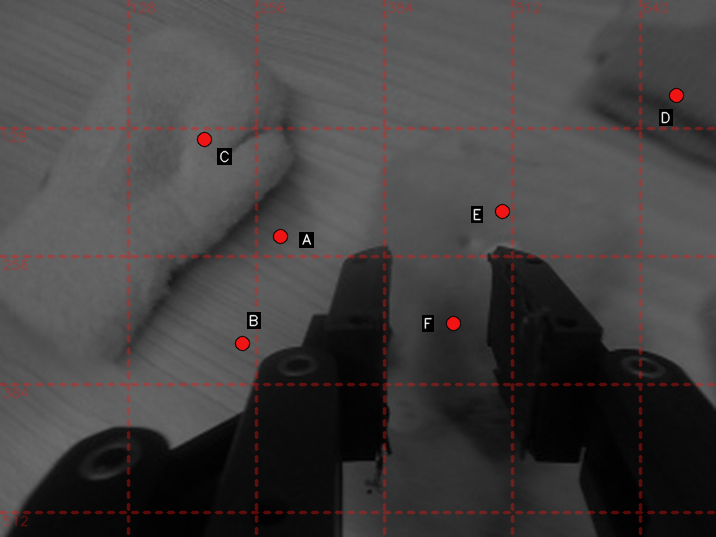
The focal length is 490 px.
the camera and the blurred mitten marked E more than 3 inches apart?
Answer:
Yes
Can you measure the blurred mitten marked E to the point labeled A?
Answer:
3.1 inches
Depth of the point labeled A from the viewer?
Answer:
6.5 inches
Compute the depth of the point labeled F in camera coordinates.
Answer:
4.3 inches
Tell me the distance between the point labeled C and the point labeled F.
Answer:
3.9 inches
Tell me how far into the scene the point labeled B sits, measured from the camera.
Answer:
6.0 inches
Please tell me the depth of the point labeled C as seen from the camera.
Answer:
6.1 inches
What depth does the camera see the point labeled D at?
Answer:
5.8 inches
